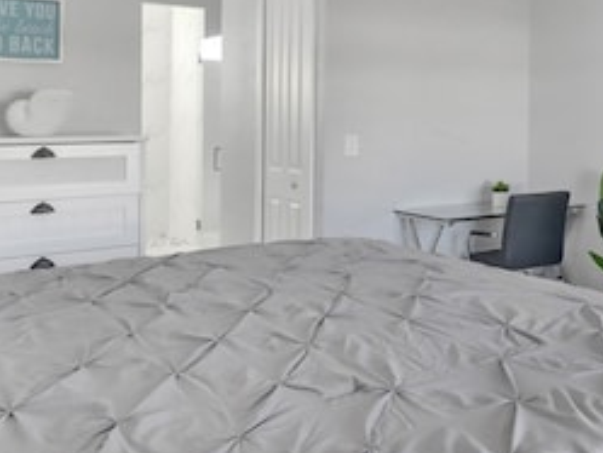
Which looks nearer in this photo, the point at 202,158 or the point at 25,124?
the point at 25,124

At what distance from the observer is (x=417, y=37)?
435 centimetres

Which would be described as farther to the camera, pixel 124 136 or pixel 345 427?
pixel 124 136

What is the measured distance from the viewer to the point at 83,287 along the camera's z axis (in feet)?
6.67

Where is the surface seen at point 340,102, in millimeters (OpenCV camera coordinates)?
(224, -680, 4197)

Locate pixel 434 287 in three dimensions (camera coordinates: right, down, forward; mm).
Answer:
(323, 145, 1823)

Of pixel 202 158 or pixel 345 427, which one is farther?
pixel 202 158

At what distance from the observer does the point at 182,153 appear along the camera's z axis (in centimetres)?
777

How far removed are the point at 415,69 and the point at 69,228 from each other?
2058 millimetres

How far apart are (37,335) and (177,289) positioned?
1.35 feet

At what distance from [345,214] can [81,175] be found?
4.64 feet

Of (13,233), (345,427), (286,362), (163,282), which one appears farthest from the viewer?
(13,233)

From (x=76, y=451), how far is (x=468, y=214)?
339 centimetres

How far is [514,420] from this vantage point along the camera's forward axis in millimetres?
1060

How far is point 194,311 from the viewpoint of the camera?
172 centimetres

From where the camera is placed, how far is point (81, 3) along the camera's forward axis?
3.69 metres

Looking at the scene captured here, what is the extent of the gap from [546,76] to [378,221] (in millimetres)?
1439

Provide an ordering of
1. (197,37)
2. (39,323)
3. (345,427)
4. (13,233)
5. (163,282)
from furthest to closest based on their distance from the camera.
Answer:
(197,37), (13,233), (163,282), (39,323), (345,427)

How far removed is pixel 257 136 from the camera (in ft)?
16.6

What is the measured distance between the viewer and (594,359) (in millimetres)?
1294

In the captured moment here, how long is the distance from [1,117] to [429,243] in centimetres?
219

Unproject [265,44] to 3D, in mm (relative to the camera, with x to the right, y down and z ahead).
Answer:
(-209, -1162, 4940)

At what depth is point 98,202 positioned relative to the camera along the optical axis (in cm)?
341
